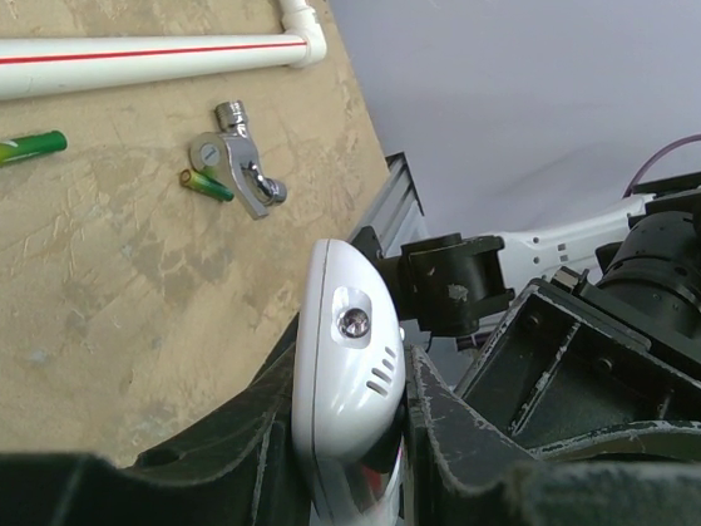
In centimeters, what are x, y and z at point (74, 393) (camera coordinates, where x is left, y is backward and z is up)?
(12.9, -26.3, -6.1)

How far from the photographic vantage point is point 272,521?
0.267ft

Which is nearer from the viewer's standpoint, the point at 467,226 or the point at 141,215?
the point at 141,215

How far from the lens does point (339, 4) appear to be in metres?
0.69

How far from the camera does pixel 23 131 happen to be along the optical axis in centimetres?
26.5

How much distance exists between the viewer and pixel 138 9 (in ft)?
1.15

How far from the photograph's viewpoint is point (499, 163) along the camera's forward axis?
0.73 meters

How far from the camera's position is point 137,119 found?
330 millimetres

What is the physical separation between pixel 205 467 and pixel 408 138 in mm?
717

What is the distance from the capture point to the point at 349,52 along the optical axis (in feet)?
2.33

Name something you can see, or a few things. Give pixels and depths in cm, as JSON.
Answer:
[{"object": "small metal fitting", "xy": [237, 171], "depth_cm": 36.5}]

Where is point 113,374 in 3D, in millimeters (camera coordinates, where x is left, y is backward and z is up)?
(120, -283, -57)

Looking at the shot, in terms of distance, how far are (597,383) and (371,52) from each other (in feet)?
2.00

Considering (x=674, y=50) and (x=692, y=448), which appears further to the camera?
(x=674, y=50)

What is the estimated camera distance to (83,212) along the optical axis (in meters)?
0.28

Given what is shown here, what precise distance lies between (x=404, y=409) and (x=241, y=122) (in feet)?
1.10

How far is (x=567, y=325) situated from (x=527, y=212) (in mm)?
595

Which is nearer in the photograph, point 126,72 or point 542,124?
point 126,72
